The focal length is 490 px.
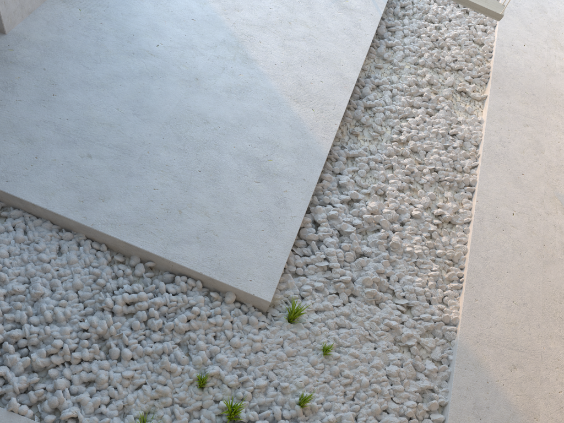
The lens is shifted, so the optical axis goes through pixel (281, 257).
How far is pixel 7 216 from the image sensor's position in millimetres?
1969

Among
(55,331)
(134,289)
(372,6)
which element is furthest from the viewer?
(372,6)

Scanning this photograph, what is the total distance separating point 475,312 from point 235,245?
1139 millimetres

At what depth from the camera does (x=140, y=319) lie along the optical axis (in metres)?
1.85

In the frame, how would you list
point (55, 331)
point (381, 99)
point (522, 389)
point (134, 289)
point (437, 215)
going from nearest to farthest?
point (55, 331)
point (134, 289)
point (522, 389)
point (437, 215)
point (381, 99)

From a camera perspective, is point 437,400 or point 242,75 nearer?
point 437,400

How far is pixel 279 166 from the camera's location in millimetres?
2312

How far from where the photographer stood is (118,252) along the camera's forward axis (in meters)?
2.01

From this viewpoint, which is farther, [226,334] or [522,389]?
[522,389]

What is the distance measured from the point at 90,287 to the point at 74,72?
110 cm

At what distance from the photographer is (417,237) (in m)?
2.40

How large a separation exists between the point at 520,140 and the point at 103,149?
240 cm

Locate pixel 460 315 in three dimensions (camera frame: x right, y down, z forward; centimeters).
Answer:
(81, 27, 221)

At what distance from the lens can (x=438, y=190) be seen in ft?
8.69

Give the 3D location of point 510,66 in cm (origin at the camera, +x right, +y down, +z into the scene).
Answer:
(158, -131, 335)

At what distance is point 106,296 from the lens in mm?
1900

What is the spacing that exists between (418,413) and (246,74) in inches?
73.7

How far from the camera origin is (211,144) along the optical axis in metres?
2.28

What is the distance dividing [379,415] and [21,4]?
250 centimetres

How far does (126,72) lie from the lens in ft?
7.82

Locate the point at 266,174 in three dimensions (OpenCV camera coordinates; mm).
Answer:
(-73, -388, 2269)

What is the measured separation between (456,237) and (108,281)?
1687mm

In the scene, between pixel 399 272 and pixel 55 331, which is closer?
pixel 55 331
